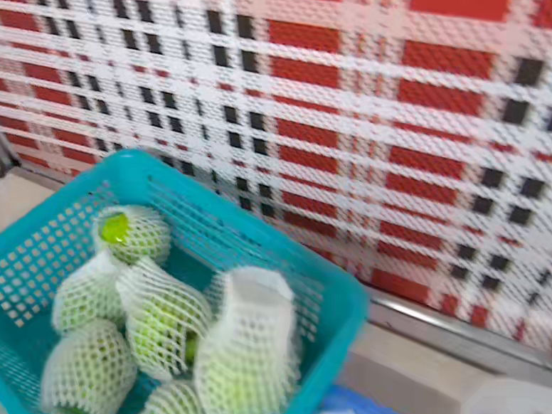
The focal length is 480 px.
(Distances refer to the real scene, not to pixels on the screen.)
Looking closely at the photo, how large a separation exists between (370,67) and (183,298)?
0.856 ft

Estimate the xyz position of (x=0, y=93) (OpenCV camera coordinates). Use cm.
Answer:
(-39.7, -15.3, 65.1)

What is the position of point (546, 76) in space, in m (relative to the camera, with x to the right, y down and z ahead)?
(0.188, -0.086, 0.350)

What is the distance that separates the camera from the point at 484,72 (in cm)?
36.6

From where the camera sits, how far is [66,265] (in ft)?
1.786

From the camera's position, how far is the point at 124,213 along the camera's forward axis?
1.722ft

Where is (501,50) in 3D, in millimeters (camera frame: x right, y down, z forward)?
(158, -104, 350)

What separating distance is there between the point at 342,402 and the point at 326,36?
0.945 feet

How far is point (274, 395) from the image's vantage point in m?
0.365

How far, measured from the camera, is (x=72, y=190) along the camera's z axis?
52.8 cm

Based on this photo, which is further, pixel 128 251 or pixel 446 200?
pixel 128 251

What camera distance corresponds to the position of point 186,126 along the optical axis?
550 mm

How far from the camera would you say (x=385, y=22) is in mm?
368

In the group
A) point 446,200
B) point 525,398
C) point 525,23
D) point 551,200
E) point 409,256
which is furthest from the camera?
point 409,256

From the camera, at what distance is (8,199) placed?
673 millimetres

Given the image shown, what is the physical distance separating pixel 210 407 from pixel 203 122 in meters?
0.284

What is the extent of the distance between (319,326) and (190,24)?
0.298 metres

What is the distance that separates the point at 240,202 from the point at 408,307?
0.230 meters

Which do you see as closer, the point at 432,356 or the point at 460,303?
the point at 432,356

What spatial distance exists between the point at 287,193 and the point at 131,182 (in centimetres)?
19.2

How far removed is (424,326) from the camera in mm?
547

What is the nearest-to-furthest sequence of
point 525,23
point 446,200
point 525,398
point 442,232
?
point 525,23 < point 525,398 < point 446,200 < point 442,232
